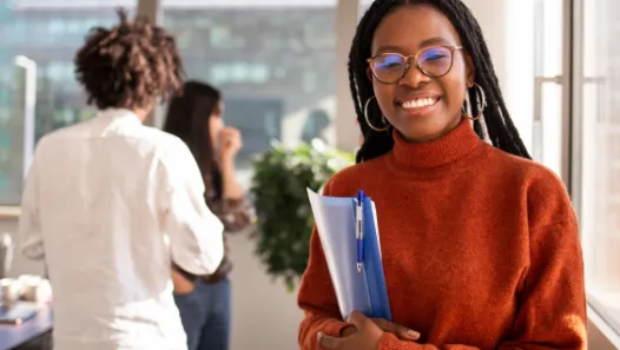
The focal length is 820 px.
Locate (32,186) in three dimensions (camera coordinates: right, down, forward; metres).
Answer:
(-0.52, 0.02, 1.51)

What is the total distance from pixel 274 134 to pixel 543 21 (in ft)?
9.56

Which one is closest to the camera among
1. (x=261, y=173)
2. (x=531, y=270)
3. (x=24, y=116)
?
(x=531, y=270)

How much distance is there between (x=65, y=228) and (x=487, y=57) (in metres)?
0.88

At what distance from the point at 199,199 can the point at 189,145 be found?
0.93 meters

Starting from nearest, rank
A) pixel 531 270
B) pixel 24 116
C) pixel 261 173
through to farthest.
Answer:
pixel 531 270 < pixel 261 173 < pixel 24 116

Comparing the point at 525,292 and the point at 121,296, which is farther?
the point at 121,296

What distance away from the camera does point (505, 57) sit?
1.51 meters

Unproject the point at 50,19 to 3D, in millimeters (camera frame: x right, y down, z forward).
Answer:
(-1324, -793, 4074)

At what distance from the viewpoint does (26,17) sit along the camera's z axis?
3.91 meters

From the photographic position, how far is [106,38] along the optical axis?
160 centimetres

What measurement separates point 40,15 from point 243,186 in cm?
136

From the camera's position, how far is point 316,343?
897 mm

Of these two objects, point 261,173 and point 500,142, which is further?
point 261,173

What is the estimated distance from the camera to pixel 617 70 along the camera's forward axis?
4.91 feet

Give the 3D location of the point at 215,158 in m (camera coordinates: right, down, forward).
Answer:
(-0.29, -0.05, 2.46)

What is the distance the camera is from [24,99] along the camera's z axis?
4.24 meters

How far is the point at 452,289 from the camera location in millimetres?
857

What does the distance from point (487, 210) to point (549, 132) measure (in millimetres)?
845

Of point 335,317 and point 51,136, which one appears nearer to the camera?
point 335,317

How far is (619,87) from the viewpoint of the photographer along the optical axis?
149 cm

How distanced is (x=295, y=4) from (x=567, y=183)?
308 cm

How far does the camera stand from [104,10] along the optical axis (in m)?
4.24
